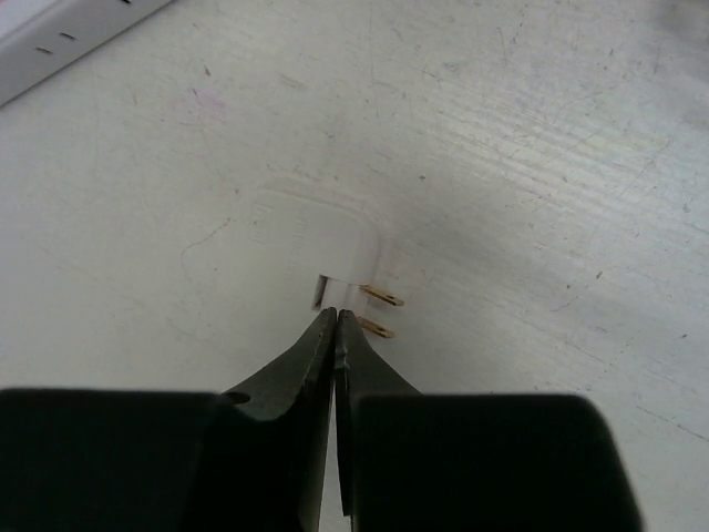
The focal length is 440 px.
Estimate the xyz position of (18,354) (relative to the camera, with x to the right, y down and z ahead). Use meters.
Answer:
(-0.177, 0.043, 0.226)

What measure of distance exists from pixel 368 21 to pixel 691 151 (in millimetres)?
117

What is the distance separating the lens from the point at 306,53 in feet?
0.534

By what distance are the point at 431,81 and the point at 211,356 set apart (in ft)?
0.482

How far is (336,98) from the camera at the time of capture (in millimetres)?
163

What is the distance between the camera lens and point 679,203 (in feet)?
0.464

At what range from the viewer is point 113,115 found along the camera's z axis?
0.187m

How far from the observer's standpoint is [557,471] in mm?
30

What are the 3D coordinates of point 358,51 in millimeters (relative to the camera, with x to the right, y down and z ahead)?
(1, -81, 158)

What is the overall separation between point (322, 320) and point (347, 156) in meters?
0.069

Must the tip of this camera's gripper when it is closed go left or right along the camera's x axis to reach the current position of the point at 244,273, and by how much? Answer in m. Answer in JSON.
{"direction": "left", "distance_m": 0.041}

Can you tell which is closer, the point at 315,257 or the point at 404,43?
the point at 404,43

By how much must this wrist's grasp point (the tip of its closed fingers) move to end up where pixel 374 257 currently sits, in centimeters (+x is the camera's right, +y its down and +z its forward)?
(1.4, -2.2, 2.0)

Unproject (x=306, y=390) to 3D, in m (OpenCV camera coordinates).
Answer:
(-0.009, 0.022, 0.081)

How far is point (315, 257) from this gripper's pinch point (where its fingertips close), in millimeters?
36

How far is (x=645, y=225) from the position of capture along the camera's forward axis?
0.475 feet

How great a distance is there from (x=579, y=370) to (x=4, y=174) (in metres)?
0.270

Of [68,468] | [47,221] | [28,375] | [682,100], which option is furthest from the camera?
[28,375]

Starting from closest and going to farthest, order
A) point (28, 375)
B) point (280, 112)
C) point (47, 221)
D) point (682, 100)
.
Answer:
point (682, 100)
point (280, 112)
point (47, 221)
point (28, 375)

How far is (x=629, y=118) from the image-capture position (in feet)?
0.461

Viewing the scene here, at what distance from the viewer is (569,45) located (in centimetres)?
14.1

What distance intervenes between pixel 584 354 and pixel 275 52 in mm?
162

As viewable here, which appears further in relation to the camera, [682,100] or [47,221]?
[47,221]

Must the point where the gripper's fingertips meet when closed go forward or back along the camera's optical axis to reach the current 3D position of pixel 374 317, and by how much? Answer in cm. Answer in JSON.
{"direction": "forward", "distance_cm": 2.5}

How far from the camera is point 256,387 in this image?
0.082 m

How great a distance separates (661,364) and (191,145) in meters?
0.198

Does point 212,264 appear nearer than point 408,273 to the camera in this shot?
No
